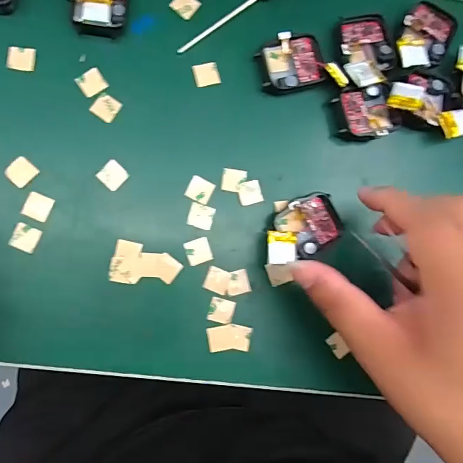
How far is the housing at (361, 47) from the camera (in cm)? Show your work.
Edge pixels: (355, 16), (377, 84)
Actual size: about 5.0 cm
Size in the image = sqrt((377 - 355)^2 + (84 - 16)^2) = 71 px
Focal length: about 390 px
Depth = focal length * actual size / size in the image = 390 * 5.0 / 71 = 27.5 cm
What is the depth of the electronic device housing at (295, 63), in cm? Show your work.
Edge pixels: (260, 71), (322, 55)
Actual size: about 4.4 cm
Size in the image = sqrt((322 - 260)^2 + (71 - 55)^2) = 64 px
Depth = focal length * actual size / size in the image = 390 * 4.4 / 64 = 26.8 cm
